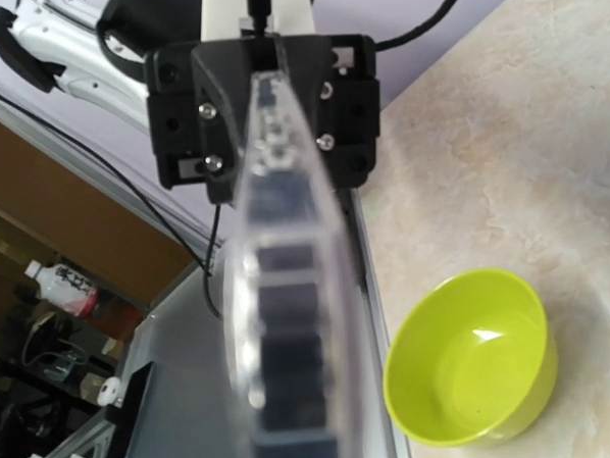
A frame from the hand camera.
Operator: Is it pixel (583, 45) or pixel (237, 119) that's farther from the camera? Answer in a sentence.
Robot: My answer is pixel (583, 45).
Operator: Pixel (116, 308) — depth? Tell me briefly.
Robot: Approximately 94.7 centimeters.
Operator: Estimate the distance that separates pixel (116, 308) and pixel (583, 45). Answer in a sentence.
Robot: They're about 86.3 centimeters apart.
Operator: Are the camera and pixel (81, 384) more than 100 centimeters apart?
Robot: Yes.
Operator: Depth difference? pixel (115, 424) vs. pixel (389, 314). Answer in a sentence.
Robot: It's 29.2 centimeters deeper.
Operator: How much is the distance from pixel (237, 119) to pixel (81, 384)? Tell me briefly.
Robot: 361.3 centimeters or so.
